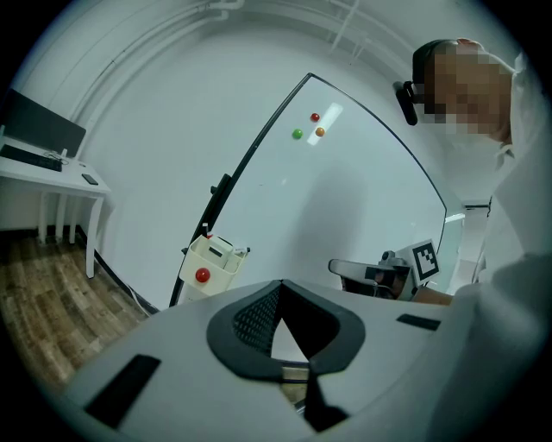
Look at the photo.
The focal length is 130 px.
Input: Find which of the box at x=212, y=264 and point x=241, y=246 lies farther from the camera.
Output: Point x=241, y=246
Input: From this vantage point, how far off is point x=358, y=150, in mm?
Output: 395 millimeters
Input: Give me the range from the camera to point x=263, y=144. I need it in mm.
Output: 362 millimeters
Input: quick q: point x=319, y=198 under 600 millimeters from the cam? Write 1 for yes and 0 for no.
Output: 1
Input: what is distance between point x=156, y=226 and point x=319, y=198
I need it in mm.
Output: 528 millimeters
